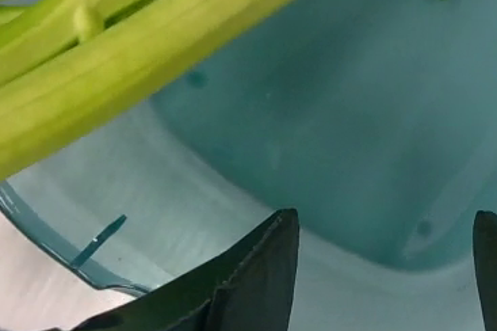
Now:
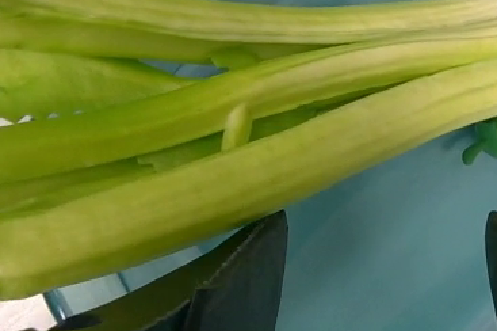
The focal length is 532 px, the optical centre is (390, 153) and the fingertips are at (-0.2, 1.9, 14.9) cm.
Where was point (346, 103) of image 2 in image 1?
out of view
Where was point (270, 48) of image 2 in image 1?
out of view
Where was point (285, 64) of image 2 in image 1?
out of view
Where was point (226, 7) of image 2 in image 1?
out of view
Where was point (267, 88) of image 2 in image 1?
out of view
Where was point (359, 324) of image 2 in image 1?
[402, 201]
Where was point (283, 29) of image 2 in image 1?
out of view
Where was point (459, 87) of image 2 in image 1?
out of view
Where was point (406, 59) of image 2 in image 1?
out of view
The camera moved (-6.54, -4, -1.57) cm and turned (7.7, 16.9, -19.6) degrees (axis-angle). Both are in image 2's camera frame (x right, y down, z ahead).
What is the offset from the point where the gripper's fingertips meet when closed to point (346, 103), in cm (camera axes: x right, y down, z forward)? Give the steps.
Same point in image 1: out of view, so can't triangulate
Estimated depth ≈ 15.4 cm
Right of the camera = (x - centre x) · depth / focal length = (346 - 390) · 15.4 / 532 = -1.3 cm
Down from the camera = (y - centre y) · depth / focal length = (103 - 153) · 15.4 / 532 = -1.4 cm
From the fingertips = (right, down, depth) - fingertips = (-1.3, -1.4, 15.4) - (-0.2, 1.9, 14.9) = (-1.1, -3.3, 0.5) cm
Is that point where the fingertips would close? no
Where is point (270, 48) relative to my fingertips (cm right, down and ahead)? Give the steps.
Same point in image 1: out of view, so can't triangulate
Estimated depth ≈ 14.6 cm
Right of the camera = (x - centre x) · depth / focal length = (270 - 390) · 14.6 / 532 = -3.3 cm
Down from the camera = (y - centre y) · depth / focal length = (48 - 153) · 14.6 / 532 = -2.9 cm
From the fingertips = (right, down, depth) - fingertips = (-3.3, -2.9, 14.6) - (-0.2, 1.9, 14.9) = (-3.1, -4.8, -0.3) cm
Is that point where the fingertips would close? no
